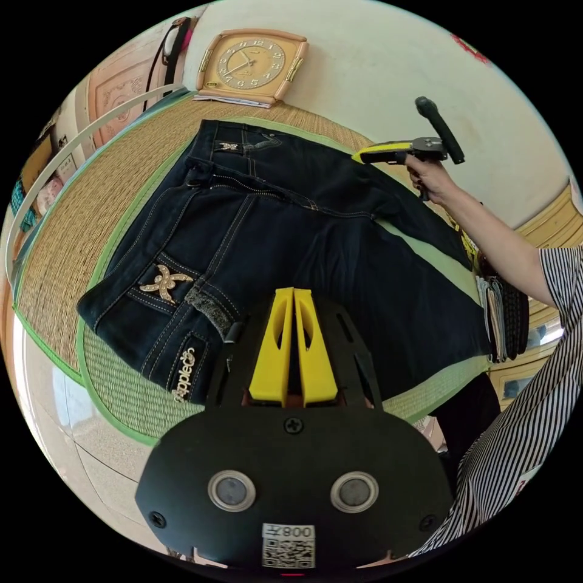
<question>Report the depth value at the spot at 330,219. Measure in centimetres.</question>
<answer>27.1 centimeters</answer>
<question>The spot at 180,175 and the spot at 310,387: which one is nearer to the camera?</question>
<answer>the spot at 310,387</answer>
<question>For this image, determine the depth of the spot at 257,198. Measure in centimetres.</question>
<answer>22.7 centimeters</answer>
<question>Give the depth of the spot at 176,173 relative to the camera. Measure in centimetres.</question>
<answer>19.4 centimeters</answer>
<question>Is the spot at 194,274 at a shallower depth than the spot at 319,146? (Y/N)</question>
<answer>Y</answer>
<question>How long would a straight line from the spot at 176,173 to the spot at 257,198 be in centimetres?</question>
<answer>15.2 centimeters</answer>
